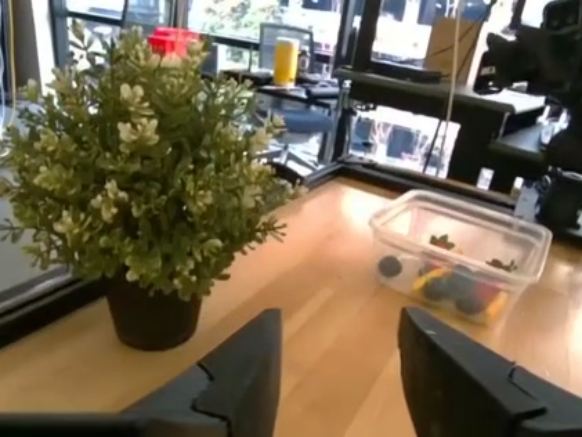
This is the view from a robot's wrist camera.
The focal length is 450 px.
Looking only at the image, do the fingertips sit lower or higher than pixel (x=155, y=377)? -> In the image, the fingertips appear higher than pixel (x=155, y=377).
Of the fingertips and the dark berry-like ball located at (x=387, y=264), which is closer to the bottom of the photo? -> The fingertips are nearer the bottom of the photo than the dark berry-like ball located at (x=387, y=264).
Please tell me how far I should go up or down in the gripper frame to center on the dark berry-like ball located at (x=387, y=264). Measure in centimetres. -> Go 11.5 cm down.
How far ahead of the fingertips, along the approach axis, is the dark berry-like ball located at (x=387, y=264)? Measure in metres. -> 0.340 m forward.
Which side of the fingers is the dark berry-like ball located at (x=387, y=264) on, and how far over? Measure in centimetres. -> Just about 7.9 cm right.
